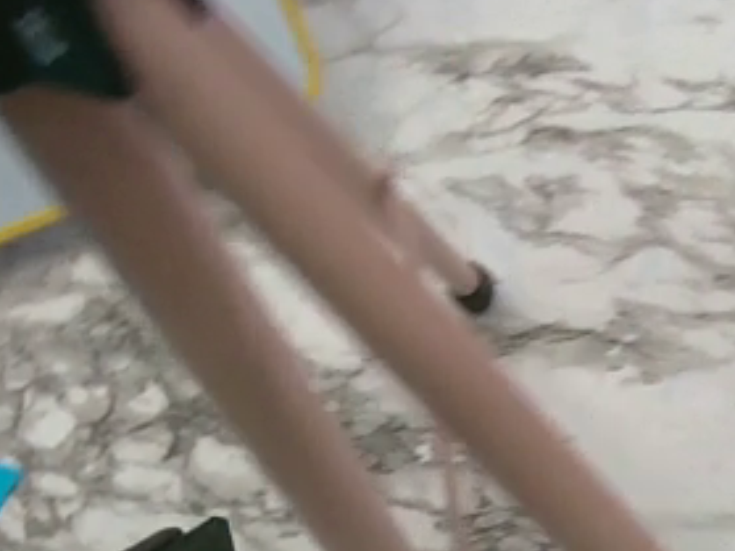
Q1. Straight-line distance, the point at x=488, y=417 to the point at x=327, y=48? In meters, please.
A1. The distance is about 0.479 m.

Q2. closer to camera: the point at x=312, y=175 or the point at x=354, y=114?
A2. The point at x=312, y=175, by the look of it.

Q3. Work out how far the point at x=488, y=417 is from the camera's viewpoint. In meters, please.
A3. It's about 0.151 m away.

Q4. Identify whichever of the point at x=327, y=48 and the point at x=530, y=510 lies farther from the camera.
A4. The point at x=327, y=48 is deeper.

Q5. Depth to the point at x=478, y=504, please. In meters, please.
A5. Depth: 0.381 m.

